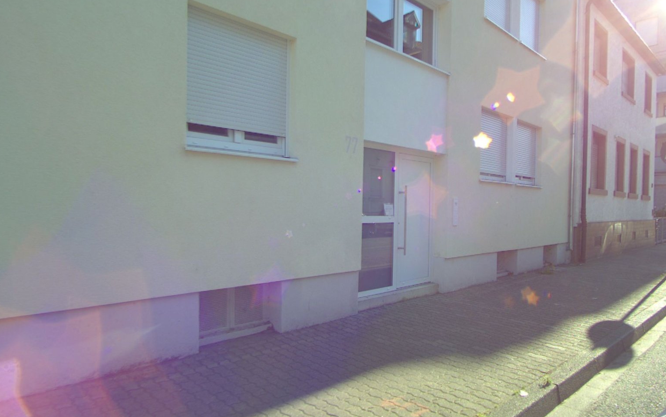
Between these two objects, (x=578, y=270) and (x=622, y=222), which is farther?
(x=622, y=222)

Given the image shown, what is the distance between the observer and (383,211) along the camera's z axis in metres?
6.17

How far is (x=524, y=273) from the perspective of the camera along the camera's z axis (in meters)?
9.00

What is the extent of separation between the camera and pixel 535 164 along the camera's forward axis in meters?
9.75

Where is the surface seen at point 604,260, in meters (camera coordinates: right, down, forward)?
(7.04, 1.30, 11.44)

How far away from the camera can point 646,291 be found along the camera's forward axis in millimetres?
7563

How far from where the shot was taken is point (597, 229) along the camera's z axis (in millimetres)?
12096

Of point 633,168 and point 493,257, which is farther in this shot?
point 633,168

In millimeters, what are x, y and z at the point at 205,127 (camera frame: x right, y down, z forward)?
(-1272, -775, 4247)

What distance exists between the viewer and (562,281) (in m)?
8.22

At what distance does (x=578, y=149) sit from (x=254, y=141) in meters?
9.64

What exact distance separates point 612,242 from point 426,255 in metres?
9.30

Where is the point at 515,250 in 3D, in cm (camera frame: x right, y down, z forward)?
(381, 85, 917)

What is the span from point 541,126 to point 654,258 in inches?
252

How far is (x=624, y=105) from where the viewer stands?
14.0 m

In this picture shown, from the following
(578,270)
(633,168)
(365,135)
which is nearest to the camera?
(365,135)

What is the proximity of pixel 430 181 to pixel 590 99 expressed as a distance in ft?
22.7

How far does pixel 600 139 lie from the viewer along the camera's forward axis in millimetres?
12839

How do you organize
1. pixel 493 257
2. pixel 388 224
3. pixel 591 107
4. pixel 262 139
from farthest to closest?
pixel 591 107, pixel 493 257, pixel 388 224, pixel 262 139

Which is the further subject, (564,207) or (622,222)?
(622,222)

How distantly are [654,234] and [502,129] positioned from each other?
43.4 feet

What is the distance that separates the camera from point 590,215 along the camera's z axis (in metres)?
11.9

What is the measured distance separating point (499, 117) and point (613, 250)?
25.7 feet
